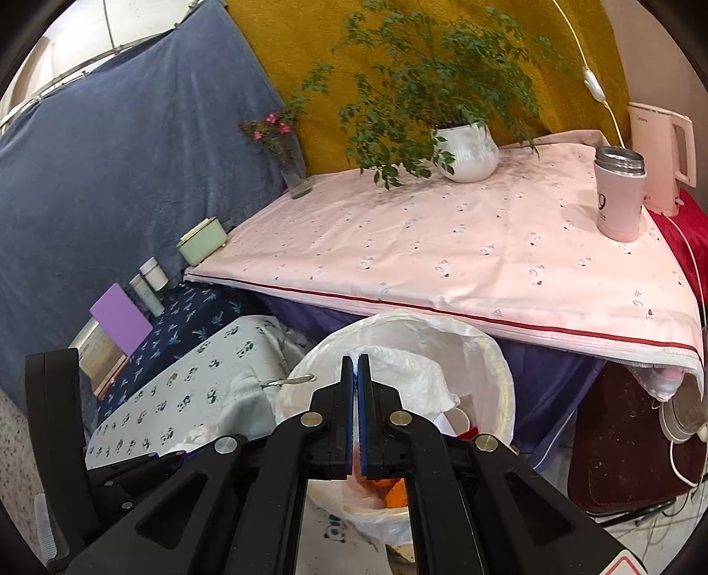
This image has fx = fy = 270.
Of the spot at (358, 381) and the spot at (450, 130), which sits deeper in the scene?
Answer:
the spot at (450, 130)
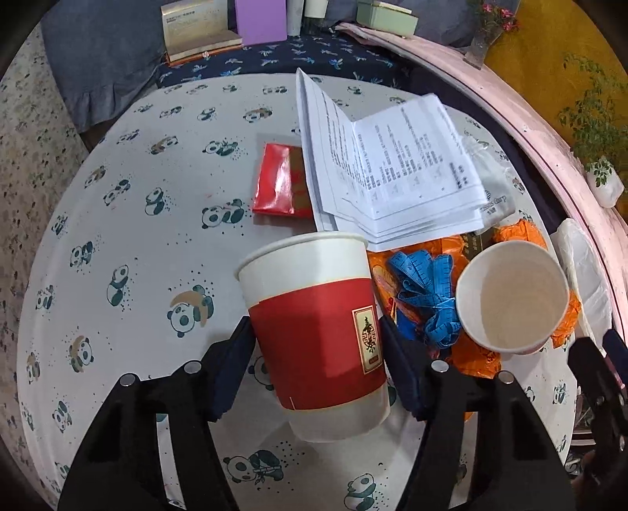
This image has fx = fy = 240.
Of the spot at (438, 299) and the spot at (519, 233), which sits deeper in the scene?
Answer:
the spot at (519, 233)
